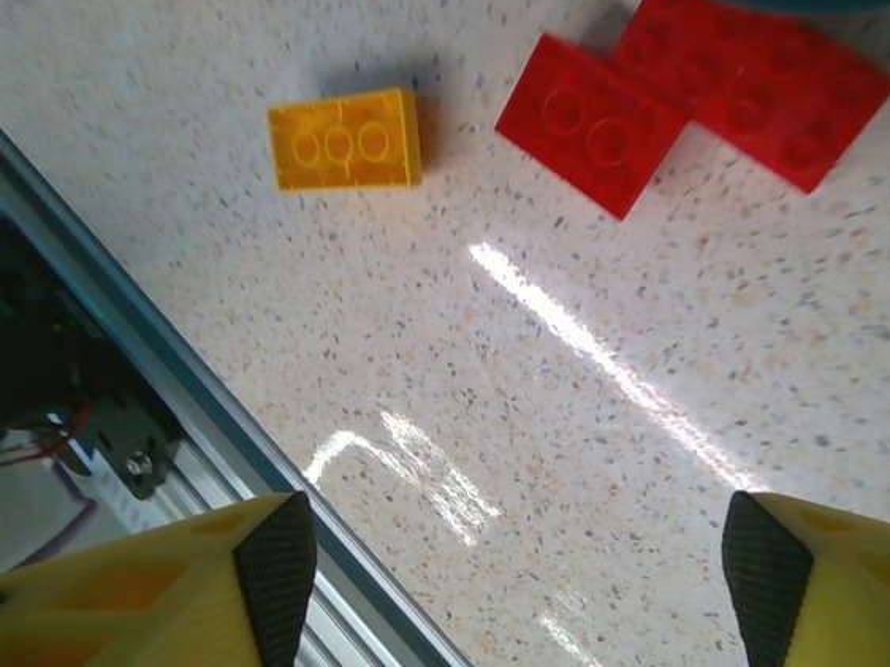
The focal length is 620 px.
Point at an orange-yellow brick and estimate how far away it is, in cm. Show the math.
Location: (346, 140)
Edge pixels: (340, 96), (353, 187)
Span in pixels = √((353 - 340)² + (187 - 96)²) = 92 px
Actual span ≈ 3.1 cm
Distance = focal length · actual span / span in pixels = 620 · 3.1 / 92 = 20.9 cm
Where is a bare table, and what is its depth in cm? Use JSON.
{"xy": [665, 384], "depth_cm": 20.1}
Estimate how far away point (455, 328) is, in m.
0.238
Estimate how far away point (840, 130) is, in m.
0.145
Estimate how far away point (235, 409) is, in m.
0.322
